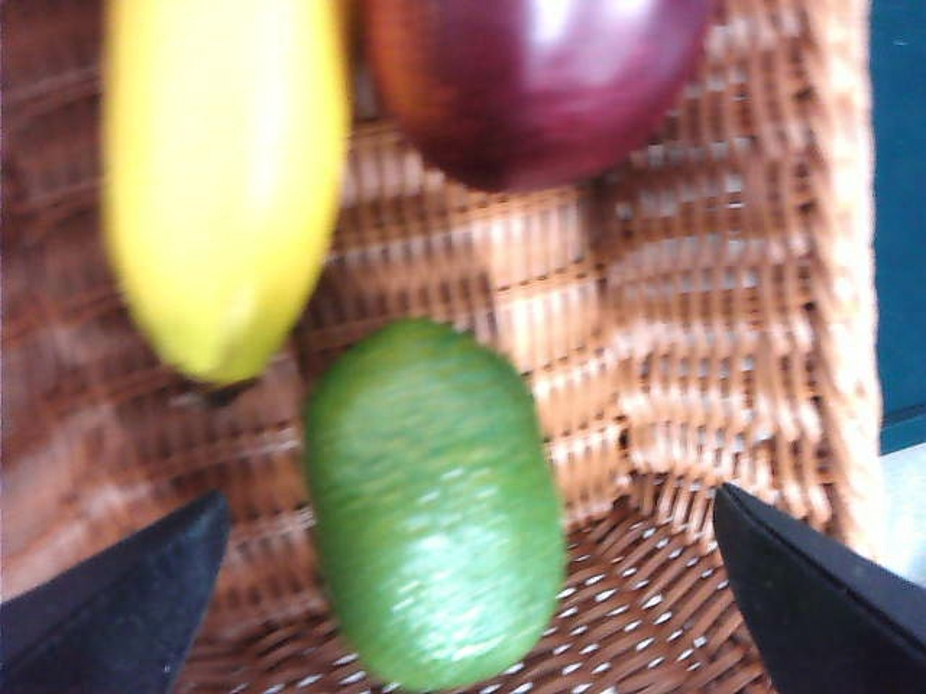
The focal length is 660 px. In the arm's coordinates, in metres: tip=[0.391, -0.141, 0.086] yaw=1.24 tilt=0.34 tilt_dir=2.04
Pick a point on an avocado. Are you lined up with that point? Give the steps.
Avocado: pixel (442, 542)
Going straight down, the gripper lands at: (478, 505)
Error right in the picture ≈ -0.008 m
Error up in the picture ≈ -0.006 m
Picture right, in the arm's axes = (cos(yaw), sin(yaw)) = (cos(1.24), sin(1.24)) = (0.325, 0.946)
Picture up, in the arm's axes = (-sin(yaw), cos(yaw)) = (-0.946, 0.325)
Move = error right * picture right + error up * picture up = -0.008 * (0.325, 0.946) + (-0.006) * (-0.946, 0.325) = (0.003, -0.010) m
Target = tip + move = (0.391, -0.141) + (0.003, -0.010) = (0.394, -0.151) m
Length of the move = sqrt(0.003^2 + (-0.010)^2) = 0.010 m
Lined up (within 0.02 m)? 0.010 < 0.02, so yes
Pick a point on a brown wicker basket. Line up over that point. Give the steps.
Brown wicker basket: pixel (680, 302)
Going straight down, the gripper lands at: (478, 505)
Error right in the picture ≈ 0.055 m
Error up in the picture ≈ 0.036 m
Picture right, in the arm's axes = (cos(yaw), sin(yaw)) = (cos(1.24), sin(1.24)) = (0.325, 0.946)
Picture up, in the arm's axes = (-sin(yaw), cos(yaw)) = (-0.946, 0.325)
Move = error right * picture right + error up * picture up = 0.055 * (0.325, 0.946) + 0.036 * (-0.946, 0.325) = (-0.016, 0.064) m
Target = tip + move = (0.391, -0.141) + (-0.016, 0.064) = (0.375, -0.077) m
Length of the move = sqrt((-0.016)^2 + 0.064^2) = 0.066 m
Lined up already (within 0.02 m)? 0.066 >= 0.02, so no
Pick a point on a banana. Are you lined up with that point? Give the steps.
Banana: pixel (226, 114)
Going straight down, the gripper lands at: (478, 505)
Error right in the picture ≈ -0.042 m
Error up in the picture ≈ 0.069 m
Picture right, in the arm's axes = (cos(yaw), sin(yaw)) = (cos(1.24), sin(1.24)) = (0.325, 0.946)
Picture up, in the arm's axes = (-sin(yaw), cos(yaw)) = (-0.946, 0.325)
Move = error right * picture right + error up * picture up = -0.042 * (0.325, 0.946) + 0.069 * (-0.946, 0.325) = (-0.079, -0.017) m
Target = tip + move = (0.391, -0.141) + (-0.079, -0.017) = (0.312, -0.158) m
Length of the move = sqrt((-0.079)^2 + (-0.017)^2) = 0.081 m
Lined up (within 0.02 m)? 0.081 >= 0.02, so no
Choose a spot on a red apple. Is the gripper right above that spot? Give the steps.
Red apple: pixel (518, 94)
Going straight down, the gripper lands at: (478, 505)
Error right in the picture ≈ 0.004 m
Error up in the picture ≈ 0.071 m
Picture right, in the arm's axes = (cos(yaw), sin(yaw)) = (cos(1.24), sin(1.24)) = (0.325, 0.946)
Picture up, in the arm's axes = (-sin(yaw), cos(yaw)) = (-0.946, 0.325)
Move = error right * picture right + error up * picture up = 0.004 * (0.325, 0.946) + 0.071 * (-0.946, 0.325) = (-0.066, 0.027) m
Target = tip + move = (0.391, -0.141) + (-0.066, 0.027) = (0.325, -0.114) m
Length of the move = sqrt((-0.066)^2 + 0.027^2) = 0.071 m
Lined up (within 0.02 m)? 0.071 >= 0.02, so no
